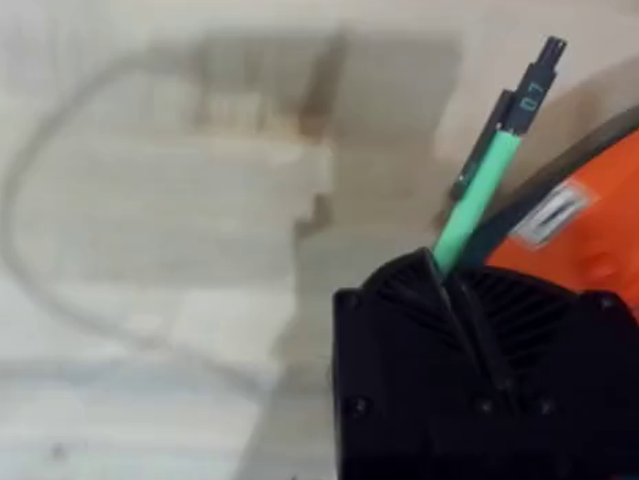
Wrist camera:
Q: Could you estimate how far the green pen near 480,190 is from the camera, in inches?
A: 8
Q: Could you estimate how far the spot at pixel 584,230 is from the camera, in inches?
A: 10
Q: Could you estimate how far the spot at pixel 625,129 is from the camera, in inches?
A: 12
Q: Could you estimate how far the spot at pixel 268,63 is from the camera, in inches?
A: 11
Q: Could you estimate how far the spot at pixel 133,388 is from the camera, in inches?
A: 12
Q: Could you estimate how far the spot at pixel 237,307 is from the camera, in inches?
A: 12
